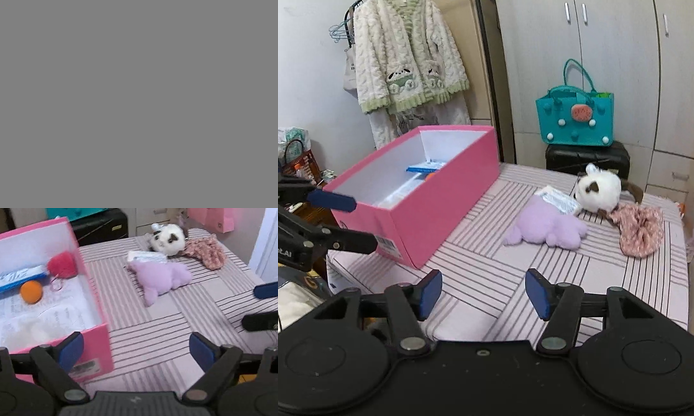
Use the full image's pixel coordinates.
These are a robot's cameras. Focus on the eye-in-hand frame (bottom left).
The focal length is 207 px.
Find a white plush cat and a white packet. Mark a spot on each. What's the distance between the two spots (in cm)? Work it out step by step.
White plush cat: pixel (168, 241), depth ≈ 42.2 cm
White packet: pixel (147, 257), depth ≈ 42.8 cm
Difference in the image plane ≈ 5.6 cm
Depth difference = 42.8 - 42.2 = 0.6 cm
Total distance = √(difference in the image plane² + depth difference²) = √(5.6² + 0.6²) = 5.6 cm
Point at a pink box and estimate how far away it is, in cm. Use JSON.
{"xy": [94, 332], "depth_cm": 19.0}
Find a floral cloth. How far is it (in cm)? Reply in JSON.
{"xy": [208, 251], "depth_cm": 42.5}
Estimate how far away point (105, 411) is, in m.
0.052
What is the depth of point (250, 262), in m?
0.912
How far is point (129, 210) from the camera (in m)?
1.201
